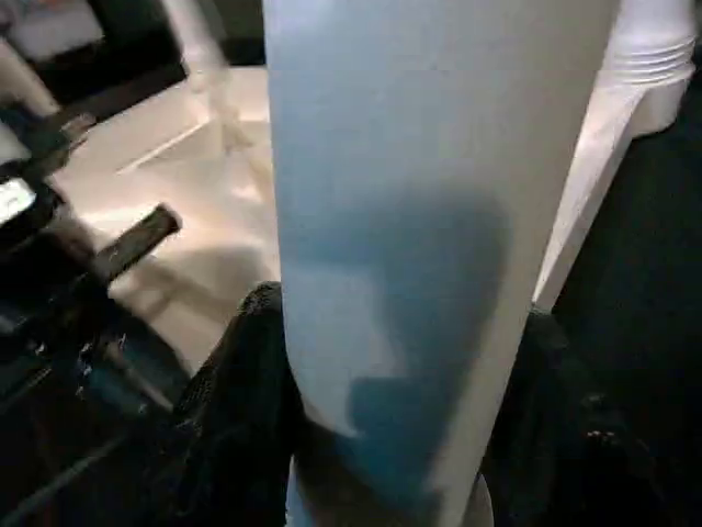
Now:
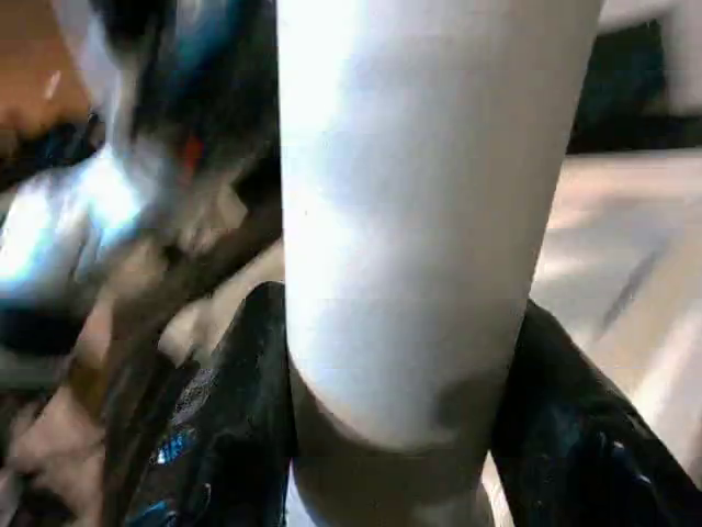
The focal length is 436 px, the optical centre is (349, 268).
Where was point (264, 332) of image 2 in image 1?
on the gripper
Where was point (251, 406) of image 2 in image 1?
on the gripper
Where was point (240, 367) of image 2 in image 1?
on the gripper
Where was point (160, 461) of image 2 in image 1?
on the gripper
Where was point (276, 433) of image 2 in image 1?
on the gripper
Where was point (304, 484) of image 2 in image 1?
on the gripper
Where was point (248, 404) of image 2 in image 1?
on the gripper
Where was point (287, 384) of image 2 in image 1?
on the gripper
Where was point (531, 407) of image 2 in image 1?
on the gripper
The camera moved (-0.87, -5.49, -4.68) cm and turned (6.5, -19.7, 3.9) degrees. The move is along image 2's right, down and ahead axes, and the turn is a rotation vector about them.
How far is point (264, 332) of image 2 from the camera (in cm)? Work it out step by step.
Same point in image 1: it moves with the camera, so can't triangulate
Estimated depth: about 7.7 cm
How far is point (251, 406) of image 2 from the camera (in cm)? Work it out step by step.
Same point in image 1: it moves with the camera, so can't triangulate
Estimated depth: about 6.3 cm
